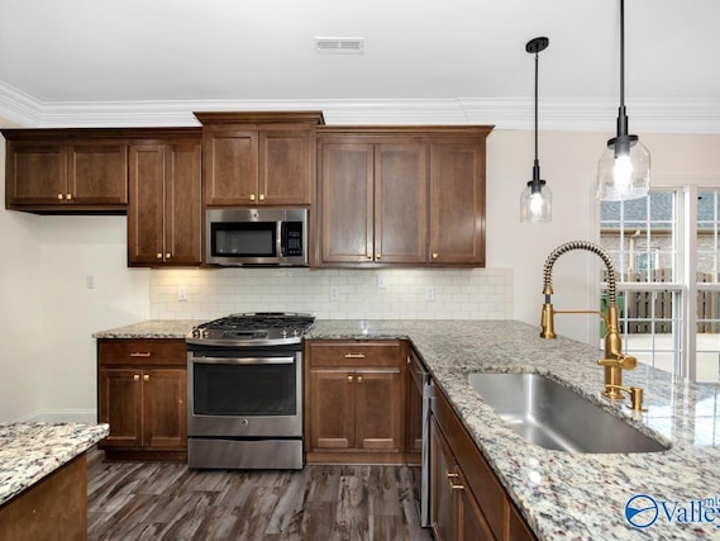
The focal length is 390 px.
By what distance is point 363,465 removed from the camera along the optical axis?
9.01ft

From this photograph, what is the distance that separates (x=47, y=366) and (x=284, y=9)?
340 cm

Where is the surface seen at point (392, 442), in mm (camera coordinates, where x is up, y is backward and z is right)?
(-1192, -2739, 226)

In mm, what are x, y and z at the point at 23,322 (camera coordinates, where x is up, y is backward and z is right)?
(-422, -3142, -2738)

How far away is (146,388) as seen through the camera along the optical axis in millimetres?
2760

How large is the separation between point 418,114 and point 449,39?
0.87 meters

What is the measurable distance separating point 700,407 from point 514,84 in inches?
96.8

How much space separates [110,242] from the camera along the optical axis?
3318 millimetres

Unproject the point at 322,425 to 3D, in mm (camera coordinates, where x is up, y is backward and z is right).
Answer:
(-1070, -2729, -265)

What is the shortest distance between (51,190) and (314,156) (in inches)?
80.6

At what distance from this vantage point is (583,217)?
10.9ft

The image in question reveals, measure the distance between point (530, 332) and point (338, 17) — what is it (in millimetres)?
2286

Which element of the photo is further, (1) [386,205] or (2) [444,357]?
(1) [386,205]

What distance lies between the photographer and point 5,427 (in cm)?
102

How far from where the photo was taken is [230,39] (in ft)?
7.71

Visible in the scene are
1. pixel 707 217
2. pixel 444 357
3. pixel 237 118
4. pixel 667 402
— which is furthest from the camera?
pixel 707 217

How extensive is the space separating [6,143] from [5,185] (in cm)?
32

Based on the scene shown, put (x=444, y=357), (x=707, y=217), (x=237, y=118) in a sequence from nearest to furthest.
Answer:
(x=444, y=357) → (x=237, y=118) → (x=707, y=217)

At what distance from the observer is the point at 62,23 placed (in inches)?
86.2

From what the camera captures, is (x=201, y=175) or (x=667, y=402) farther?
(x=201, y=175)

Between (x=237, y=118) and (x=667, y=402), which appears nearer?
(x=667, y=402)

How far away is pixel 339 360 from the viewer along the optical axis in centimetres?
274

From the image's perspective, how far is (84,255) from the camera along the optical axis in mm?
3322
